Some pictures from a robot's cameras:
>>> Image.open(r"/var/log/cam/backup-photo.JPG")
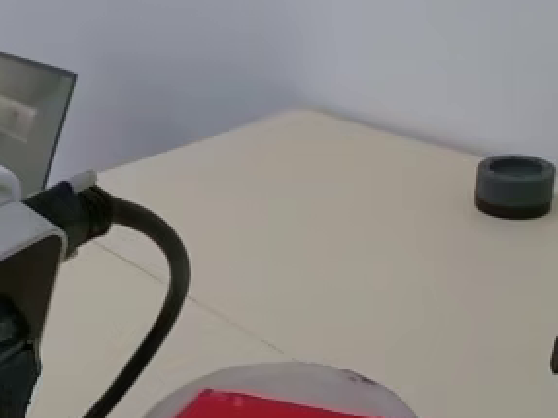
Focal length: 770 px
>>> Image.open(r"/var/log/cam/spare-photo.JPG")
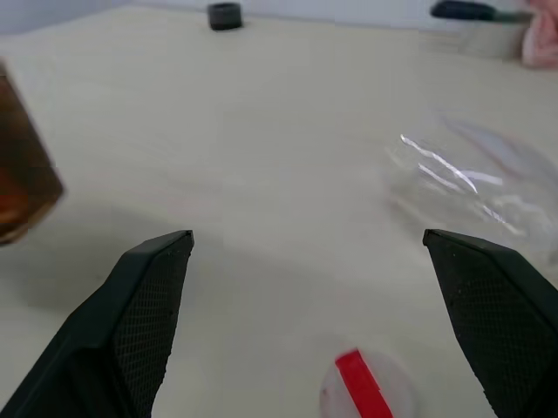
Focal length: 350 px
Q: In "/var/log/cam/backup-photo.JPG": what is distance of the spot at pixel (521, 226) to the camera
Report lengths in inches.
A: around 23.1 in
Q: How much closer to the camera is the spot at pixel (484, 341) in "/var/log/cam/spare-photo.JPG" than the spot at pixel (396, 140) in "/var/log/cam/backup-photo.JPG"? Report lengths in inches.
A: 27.0 in
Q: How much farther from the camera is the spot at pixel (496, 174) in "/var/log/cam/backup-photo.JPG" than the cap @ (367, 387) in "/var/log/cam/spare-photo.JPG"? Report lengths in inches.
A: 18.6 in
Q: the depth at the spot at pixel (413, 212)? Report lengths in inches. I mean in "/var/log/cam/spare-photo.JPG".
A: around 8.3 in
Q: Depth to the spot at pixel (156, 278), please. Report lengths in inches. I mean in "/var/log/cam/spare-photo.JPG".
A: around 2.9 in
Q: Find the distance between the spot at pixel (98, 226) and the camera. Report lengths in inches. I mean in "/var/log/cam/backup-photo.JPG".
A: around 5.7 in
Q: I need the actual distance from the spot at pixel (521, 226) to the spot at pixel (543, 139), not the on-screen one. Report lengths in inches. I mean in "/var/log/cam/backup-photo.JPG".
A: around 4.7 in
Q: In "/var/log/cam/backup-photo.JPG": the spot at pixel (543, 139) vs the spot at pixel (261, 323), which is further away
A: the spot at pixel (543, 139)
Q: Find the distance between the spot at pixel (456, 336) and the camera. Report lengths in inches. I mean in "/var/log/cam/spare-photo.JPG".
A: around 3.4 in
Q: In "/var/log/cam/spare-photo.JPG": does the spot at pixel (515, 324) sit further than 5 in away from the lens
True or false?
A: false
